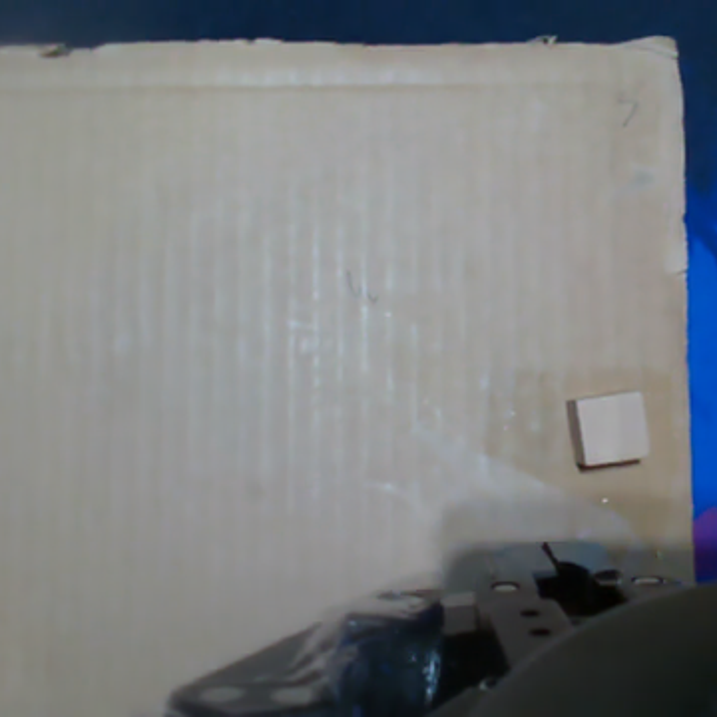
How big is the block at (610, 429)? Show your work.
Real size ≈ 2.2 cm
Endpoints: (571, 435), (646, 424)
Size in the image = √((646 - 571)² + (435 - 424)²) = 76 px
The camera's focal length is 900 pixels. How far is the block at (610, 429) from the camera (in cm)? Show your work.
Distance = focal length · real size / size in the image = 900 · 2.2 / 76 = 26.1 cm
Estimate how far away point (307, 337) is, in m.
0.288
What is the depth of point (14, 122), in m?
0.294
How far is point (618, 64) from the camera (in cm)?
29.3
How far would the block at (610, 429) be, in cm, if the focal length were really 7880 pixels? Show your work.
Distance = focal length · real size / size in the image = 7880 · 2.2 / 76 = 228.1 cm
